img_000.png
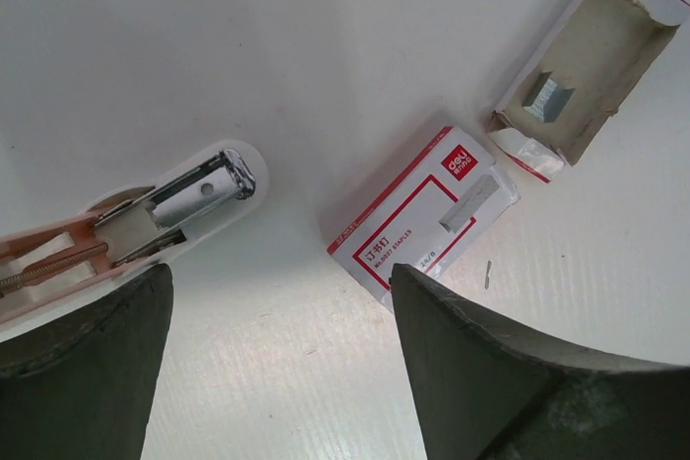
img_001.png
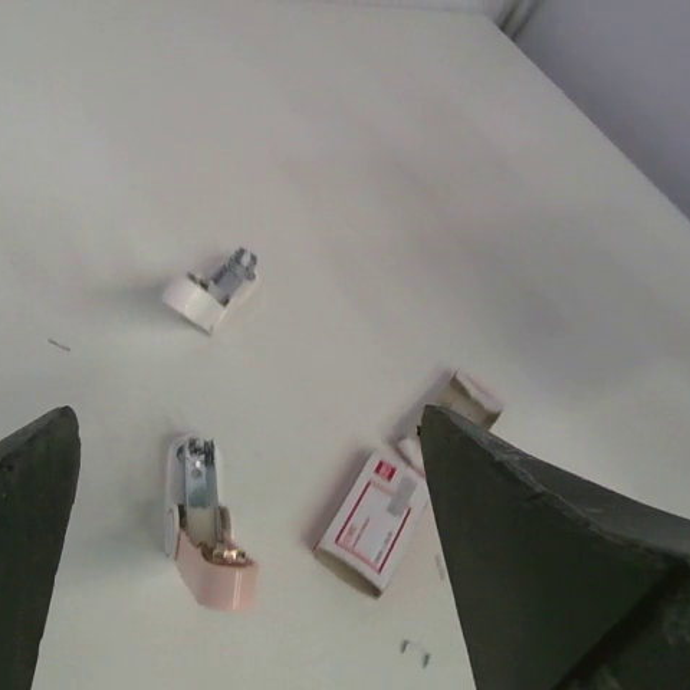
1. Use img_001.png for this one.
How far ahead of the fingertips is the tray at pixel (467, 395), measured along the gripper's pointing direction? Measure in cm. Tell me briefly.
14.3 cm along the approach axis.
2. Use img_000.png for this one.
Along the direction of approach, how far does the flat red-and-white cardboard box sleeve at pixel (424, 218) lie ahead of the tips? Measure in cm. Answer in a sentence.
That'd be 2.1 cm.
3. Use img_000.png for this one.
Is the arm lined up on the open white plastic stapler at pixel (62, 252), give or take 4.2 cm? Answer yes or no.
No.
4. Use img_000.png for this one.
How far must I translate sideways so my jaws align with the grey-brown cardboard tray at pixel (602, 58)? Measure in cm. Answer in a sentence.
I'd say 12.7 cm right.
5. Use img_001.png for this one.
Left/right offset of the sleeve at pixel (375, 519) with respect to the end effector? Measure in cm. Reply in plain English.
6.0 cm right to line up with the sleeve at pixel (375, 519).
